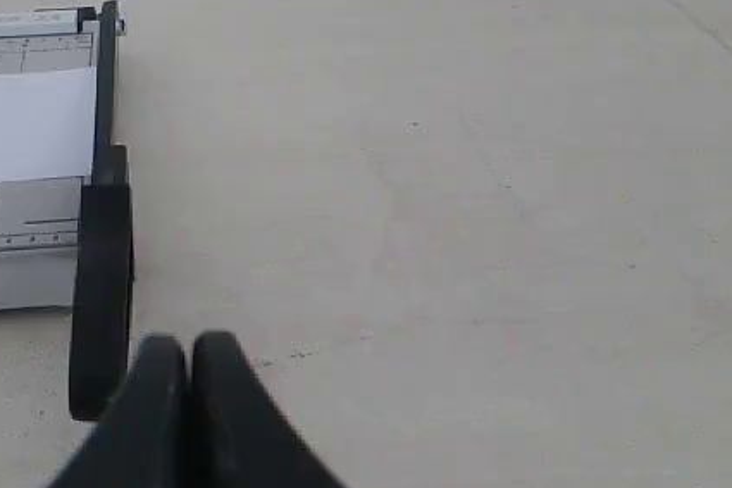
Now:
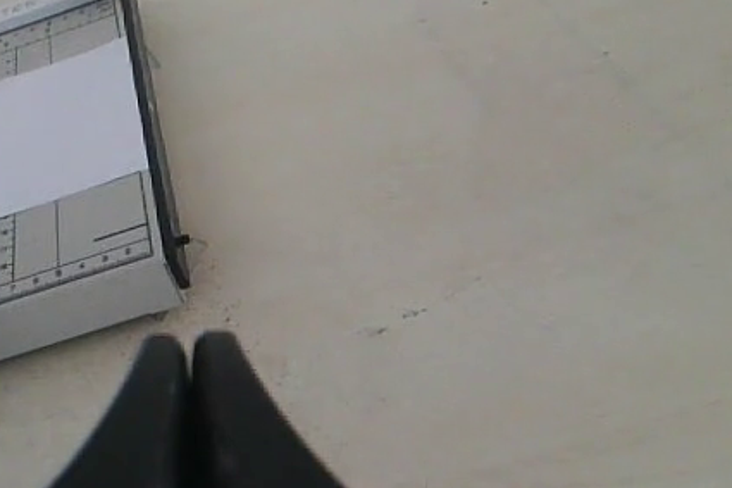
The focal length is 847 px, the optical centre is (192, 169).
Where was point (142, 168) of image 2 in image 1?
[84, 174]
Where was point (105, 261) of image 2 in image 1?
[32, 241]
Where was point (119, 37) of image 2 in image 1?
[90, 66]
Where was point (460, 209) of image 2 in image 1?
[359, 280]
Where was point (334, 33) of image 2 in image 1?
[281, 117]
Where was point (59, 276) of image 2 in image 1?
out of view
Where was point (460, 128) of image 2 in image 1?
[373, 217]
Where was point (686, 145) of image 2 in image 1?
[558, 272]
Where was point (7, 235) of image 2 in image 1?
out of view
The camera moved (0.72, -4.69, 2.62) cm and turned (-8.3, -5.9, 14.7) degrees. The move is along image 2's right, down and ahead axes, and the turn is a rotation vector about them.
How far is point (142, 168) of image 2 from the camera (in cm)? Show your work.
In image 1: (84, 174)
Lens distortion: small
Corrected for the turn = (84, 174) rotated by (8.3, 5.9, -14.7) degrees = (160, 68)
Disparity in y = 68 − 168 = -100 px
Pixels from centre = 68 − 169 = -101 px
Depth = (focal length × move down − pixels from centre × move ahead) / disparity = (847 × (-4.69) − (-101) × 2.62) / (-100) = (-3972.43 − (-264.62)) / (-100) = -3707.81 / (-100) = 37.1 cm
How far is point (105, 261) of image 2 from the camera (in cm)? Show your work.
In image 1: (32, 241)
Lens distortion: small
Corrected for the turn = (32, 241) rotated by (8.3, 5.9, -14.7) degrees = (128, 146)
Disparity in y = 146 − 261 = -115 px
Pixels from centre = 146 − 169 = -23 px
Depth = (focal length × move down − pixels from centre × move ahead) / disparity = (847 × (-4.69) − (-23) × 2.62) / (-115) = (-3972.43 − (-60.26)) / (-115) = -3912.17 / (-115) = 34.0 cm
